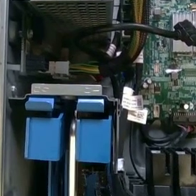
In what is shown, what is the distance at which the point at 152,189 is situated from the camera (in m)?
0.24

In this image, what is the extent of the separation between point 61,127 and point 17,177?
57 millimetres

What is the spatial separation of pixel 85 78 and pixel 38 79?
0.05m

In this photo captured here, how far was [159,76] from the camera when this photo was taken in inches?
12.20

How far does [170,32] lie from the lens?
22.5 centimetres

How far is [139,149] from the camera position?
318 mm

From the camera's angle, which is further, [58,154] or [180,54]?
[180,54]

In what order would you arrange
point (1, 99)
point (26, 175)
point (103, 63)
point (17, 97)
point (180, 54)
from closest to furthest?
1. point (1, 99)
2. point (17, 97)
3. point (26, 175)
4. point (103, 63)
5. point (180, 54)

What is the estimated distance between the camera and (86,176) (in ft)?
0.59

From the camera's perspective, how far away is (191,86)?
12.17 inches

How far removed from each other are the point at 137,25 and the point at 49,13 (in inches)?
2.76

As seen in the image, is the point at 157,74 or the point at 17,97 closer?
the point at 17,97

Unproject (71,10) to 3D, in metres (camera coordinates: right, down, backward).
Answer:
(-0.018, -0.059, -0.186)

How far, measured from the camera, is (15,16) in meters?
0.18

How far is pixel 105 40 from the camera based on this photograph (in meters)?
0.30

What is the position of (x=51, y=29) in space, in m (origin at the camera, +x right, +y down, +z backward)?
(-0.037, -0.055, -0.223)
